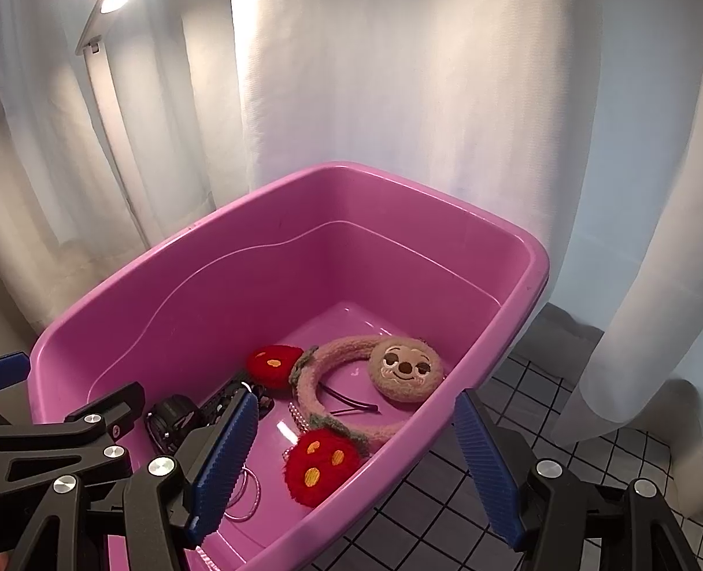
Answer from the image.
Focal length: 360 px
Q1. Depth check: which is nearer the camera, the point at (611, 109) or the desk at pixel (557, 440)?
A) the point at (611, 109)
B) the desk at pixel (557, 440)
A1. A

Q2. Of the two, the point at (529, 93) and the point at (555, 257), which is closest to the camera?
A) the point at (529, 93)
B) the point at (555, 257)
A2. A

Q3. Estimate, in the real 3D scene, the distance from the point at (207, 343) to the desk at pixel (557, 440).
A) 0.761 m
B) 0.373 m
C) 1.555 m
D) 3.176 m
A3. B

